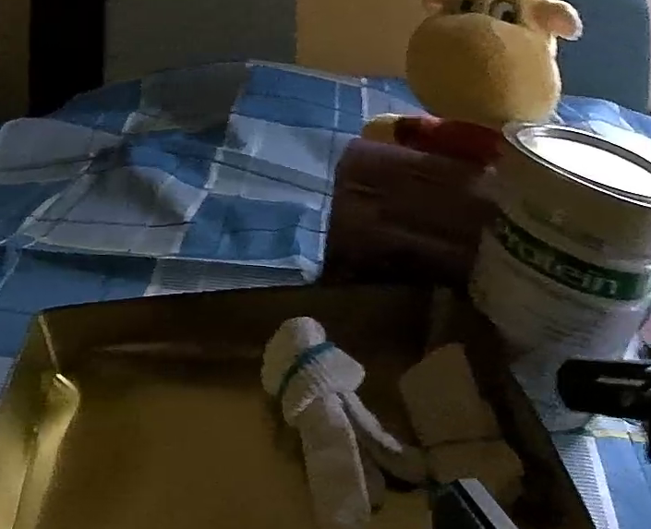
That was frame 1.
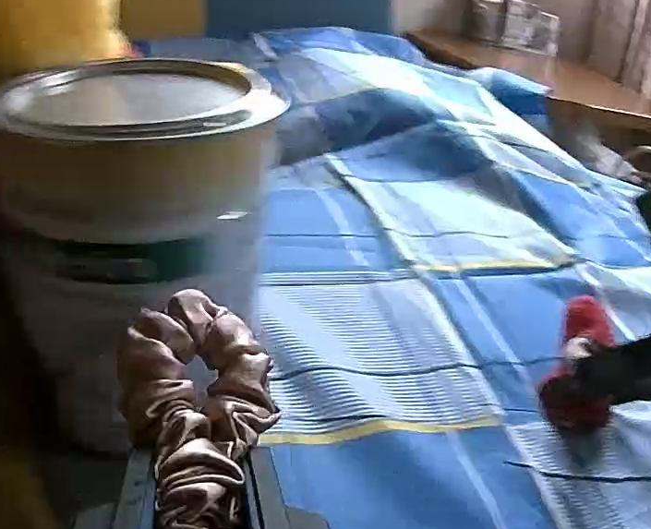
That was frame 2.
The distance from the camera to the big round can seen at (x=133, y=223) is 191 millimeters.
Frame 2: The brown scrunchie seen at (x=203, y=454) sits 103 millimeters from the camera.
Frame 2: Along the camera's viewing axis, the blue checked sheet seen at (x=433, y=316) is 396 millimeters out.
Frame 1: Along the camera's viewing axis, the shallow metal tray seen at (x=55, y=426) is 305 millimeters out.
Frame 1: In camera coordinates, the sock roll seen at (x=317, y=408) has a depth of 291 millimeters.
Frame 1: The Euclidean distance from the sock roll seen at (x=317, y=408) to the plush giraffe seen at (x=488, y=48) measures 244 millimeters.
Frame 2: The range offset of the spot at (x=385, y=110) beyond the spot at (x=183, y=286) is 436 millimeters.
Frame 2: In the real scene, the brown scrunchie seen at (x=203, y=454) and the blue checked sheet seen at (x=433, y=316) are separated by 310 millimeters, point to point.
